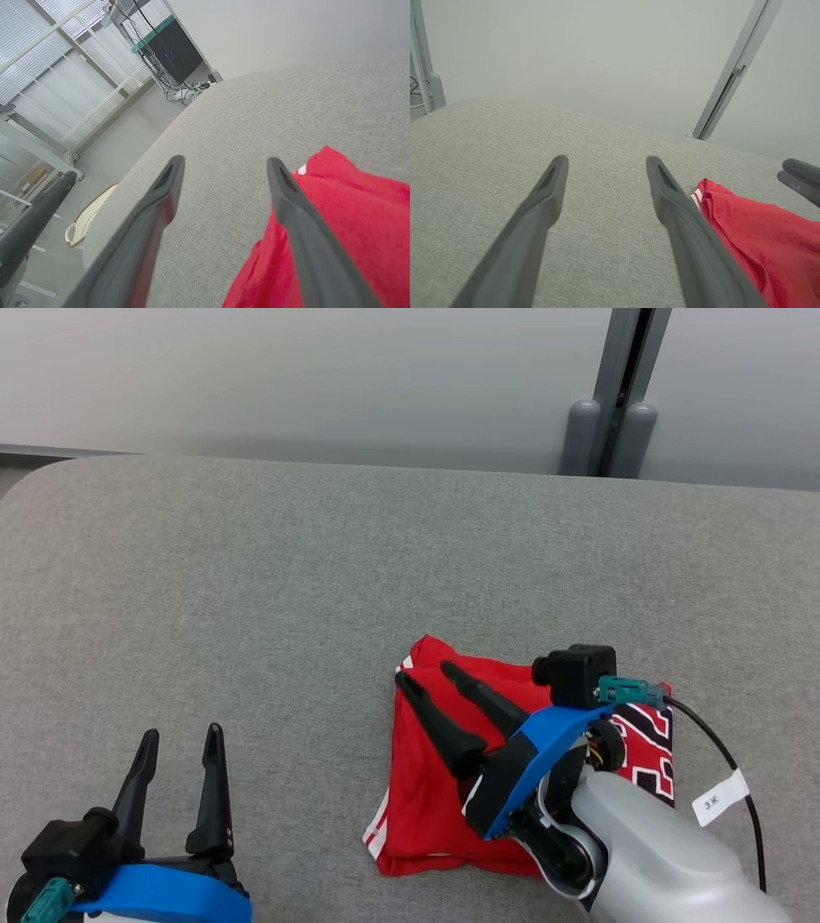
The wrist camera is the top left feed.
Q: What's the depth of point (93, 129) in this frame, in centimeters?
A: 257.2cm.
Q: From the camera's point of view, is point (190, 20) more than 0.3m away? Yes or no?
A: Yes.
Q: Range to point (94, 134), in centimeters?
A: 257.3cm.
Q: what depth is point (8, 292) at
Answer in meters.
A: 0.141m.
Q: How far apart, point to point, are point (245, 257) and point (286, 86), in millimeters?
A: 266mm.
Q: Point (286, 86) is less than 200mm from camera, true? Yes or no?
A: No.
